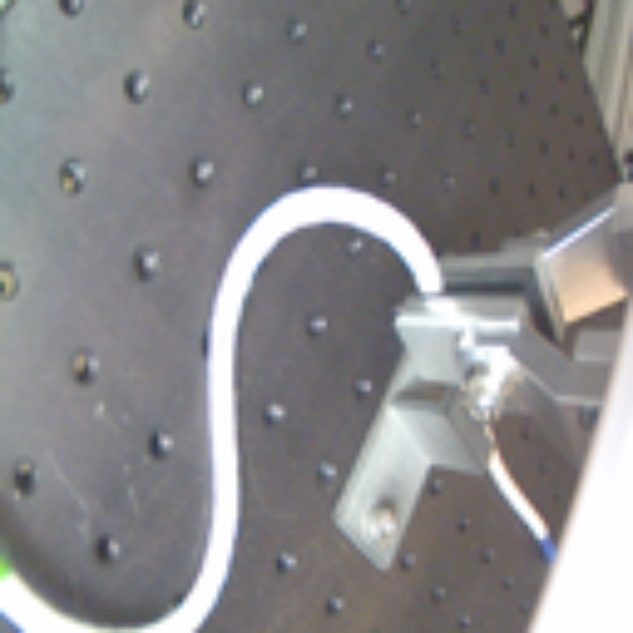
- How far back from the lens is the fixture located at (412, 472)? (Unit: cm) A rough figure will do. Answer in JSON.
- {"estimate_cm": 18}
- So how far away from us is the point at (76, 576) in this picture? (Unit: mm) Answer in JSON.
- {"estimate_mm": 112}
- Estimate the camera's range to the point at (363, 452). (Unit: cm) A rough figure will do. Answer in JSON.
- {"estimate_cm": 17}
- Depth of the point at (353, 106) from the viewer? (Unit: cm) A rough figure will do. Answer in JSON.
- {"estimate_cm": 17}
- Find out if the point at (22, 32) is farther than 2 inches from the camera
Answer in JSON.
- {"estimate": true}
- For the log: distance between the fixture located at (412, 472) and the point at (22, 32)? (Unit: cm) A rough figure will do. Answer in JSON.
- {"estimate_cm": 16}
